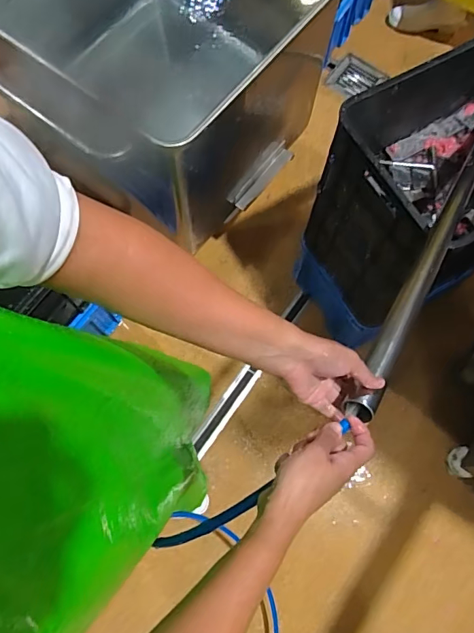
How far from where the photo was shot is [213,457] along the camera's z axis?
1345 mm

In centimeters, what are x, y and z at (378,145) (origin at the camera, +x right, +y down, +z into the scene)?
(33.0, -39.7, 106.0)

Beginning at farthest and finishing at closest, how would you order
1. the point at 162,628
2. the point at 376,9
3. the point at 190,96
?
the point at 376,9
the point at 190,96
the point at 162,628

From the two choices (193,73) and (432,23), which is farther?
(432,23)

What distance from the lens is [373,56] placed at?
1.822 m

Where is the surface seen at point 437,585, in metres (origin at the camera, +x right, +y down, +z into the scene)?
(0.562, 0.754, 1.215)

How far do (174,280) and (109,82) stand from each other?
3.958ft

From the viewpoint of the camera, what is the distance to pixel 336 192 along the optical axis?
0.988m

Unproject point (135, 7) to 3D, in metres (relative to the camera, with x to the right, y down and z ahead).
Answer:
(-0.268, -0.818, 1.244)

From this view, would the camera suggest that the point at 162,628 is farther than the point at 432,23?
No

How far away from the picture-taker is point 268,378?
4.530ft

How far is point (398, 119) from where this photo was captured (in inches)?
41.08

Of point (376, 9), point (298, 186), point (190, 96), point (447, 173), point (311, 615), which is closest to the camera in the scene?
point (447, 173)

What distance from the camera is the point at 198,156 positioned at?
3.527 ft

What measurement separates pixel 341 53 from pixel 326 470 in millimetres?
1897

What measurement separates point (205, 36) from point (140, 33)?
18.5cm

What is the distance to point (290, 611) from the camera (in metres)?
1.195

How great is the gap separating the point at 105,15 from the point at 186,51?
26.4 centimetres

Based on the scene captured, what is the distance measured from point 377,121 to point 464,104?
246 millimetres

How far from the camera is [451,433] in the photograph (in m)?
1.317

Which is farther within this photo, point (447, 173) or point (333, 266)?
point (333, 266)

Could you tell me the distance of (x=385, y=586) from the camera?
123.3 cm

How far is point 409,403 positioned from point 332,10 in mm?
1281
